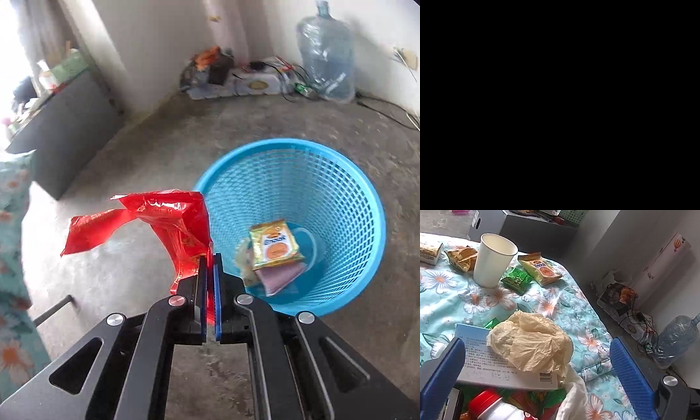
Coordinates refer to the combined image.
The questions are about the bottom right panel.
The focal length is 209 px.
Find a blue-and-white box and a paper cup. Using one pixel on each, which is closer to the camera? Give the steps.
Blue-and-white box: at (482, 361), depth ≈ 22.3 cm
Paper cup: at (493, 259), depth ≈ 35.3 cm
Comparison: 22.3 < 35.3
Closer to the camera: blue-and-white box
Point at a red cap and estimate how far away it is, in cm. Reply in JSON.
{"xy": [484, 404], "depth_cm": 19.4}
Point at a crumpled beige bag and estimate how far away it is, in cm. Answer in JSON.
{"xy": [534, 344], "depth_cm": 24.4}
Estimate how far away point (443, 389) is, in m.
0.080
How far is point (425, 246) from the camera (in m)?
0.355
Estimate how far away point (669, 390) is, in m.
0.065
